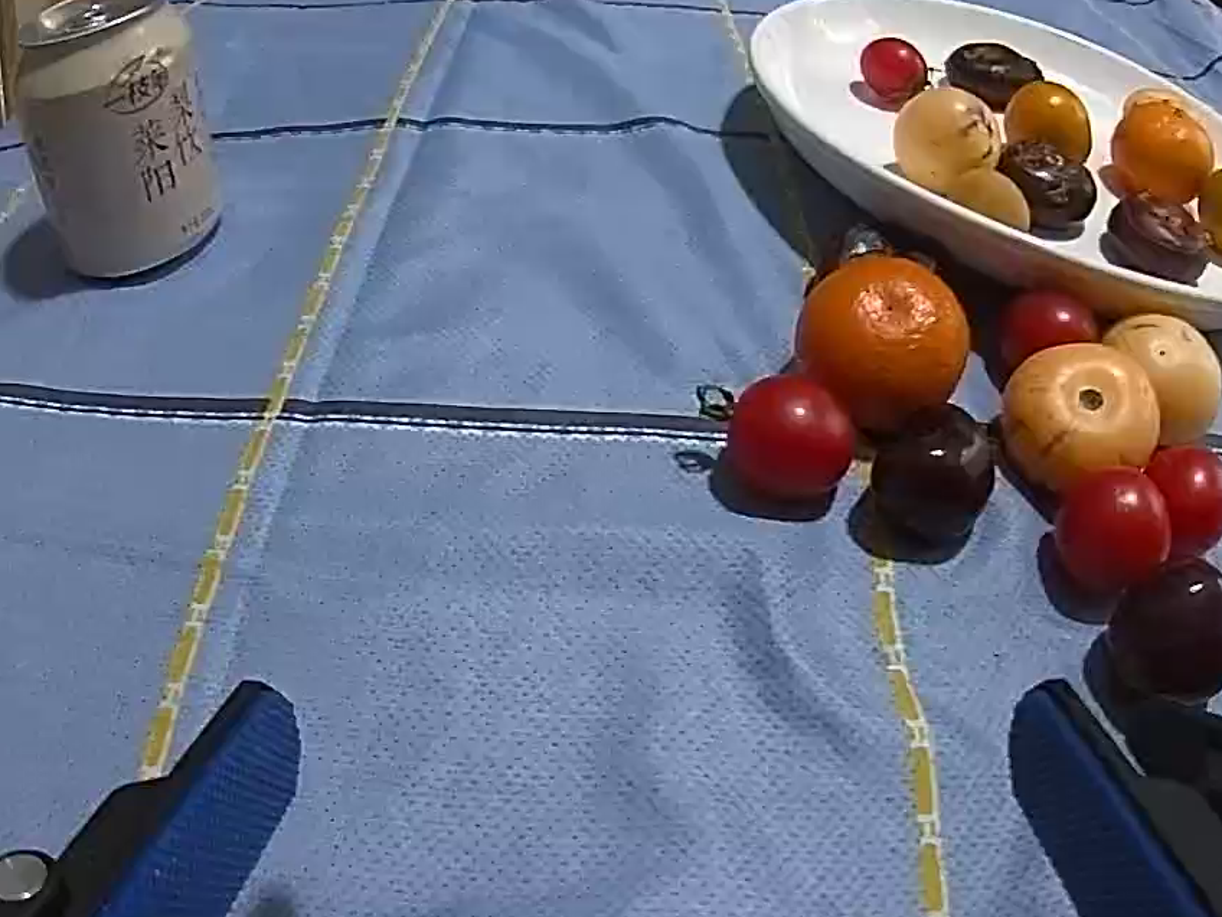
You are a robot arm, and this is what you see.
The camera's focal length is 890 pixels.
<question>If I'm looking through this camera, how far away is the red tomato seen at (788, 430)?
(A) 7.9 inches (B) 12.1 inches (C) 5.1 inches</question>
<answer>A</answer>
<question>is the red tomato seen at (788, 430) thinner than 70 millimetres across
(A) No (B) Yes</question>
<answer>B</answer>
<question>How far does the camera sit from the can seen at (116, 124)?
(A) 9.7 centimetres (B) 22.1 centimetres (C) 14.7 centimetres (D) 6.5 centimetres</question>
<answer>B</answer>
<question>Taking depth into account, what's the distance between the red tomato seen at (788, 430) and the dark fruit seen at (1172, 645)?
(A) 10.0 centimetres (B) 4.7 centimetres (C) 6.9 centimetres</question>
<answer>A</answer>
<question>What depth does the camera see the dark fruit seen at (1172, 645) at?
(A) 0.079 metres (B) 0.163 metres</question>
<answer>B</answer>
